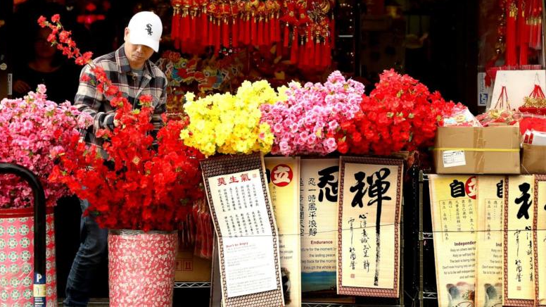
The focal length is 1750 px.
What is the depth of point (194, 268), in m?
11.227
